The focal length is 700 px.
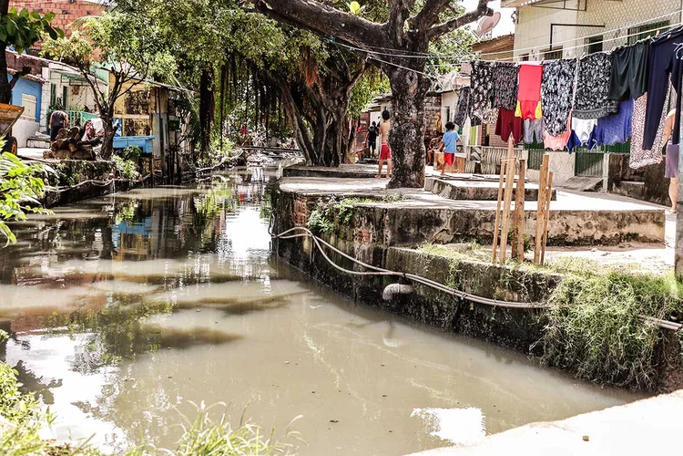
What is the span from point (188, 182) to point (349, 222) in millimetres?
23186

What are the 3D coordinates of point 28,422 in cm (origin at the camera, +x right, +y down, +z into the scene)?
(-184, 114, 411)

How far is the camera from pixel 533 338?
23.8 feet

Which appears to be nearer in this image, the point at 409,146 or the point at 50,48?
the point at 409,146

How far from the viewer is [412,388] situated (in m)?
6.59

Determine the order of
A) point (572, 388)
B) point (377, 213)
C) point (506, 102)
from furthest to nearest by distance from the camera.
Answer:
point (506, 102)
point (377, 213)
point (572, 388)

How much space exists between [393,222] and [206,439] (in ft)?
21.3

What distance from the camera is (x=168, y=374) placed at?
669 cm

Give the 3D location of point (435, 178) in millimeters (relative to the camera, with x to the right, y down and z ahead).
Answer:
(1791, -943, 13289)

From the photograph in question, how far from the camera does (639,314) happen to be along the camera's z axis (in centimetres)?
614

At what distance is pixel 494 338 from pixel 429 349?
2.43ft

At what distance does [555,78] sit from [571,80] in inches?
17.6

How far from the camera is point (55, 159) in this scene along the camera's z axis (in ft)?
69.6

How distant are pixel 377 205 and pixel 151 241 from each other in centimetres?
656

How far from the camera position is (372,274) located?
9477 millimetres

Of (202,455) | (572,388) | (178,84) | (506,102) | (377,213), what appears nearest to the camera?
(202,455)

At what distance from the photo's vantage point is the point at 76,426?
17.6ft

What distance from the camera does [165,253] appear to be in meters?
13.2

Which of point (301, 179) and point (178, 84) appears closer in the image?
point (301, 179)

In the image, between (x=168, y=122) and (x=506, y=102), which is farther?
(x=168, y=122)

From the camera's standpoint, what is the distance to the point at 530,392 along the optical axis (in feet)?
21.0

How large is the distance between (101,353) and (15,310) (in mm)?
2114

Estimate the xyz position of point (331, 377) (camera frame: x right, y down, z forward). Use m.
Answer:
(-0.09, 1.47, 6.92)
